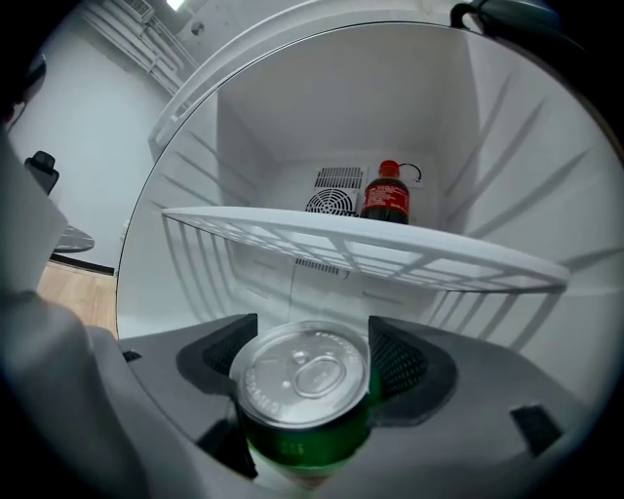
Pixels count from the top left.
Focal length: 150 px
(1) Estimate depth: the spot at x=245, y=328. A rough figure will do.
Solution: 7cm
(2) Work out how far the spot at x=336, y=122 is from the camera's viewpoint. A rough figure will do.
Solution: 20cm
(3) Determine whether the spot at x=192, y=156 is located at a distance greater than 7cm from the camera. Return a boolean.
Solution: True
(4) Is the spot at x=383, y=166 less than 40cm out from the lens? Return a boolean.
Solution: True
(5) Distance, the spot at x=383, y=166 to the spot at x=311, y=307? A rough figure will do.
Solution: 24cm
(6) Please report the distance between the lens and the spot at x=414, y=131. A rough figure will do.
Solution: 17cm
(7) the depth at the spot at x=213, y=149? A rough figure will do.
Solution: 19cm
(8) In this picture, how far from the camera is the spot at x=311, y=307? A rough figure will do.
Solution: 22cm
